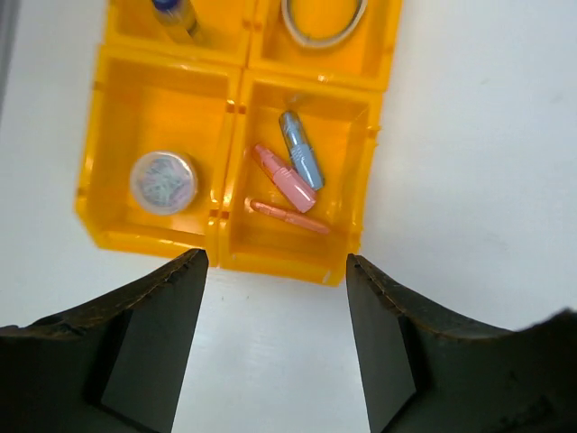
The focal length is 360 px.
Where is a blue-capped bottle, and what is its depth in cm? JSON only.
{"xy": [305, 164], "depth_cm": 35.3}
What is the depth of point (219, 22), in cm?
36.0
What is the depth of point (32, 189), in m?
0.366
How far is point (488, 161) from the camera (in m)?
0.380
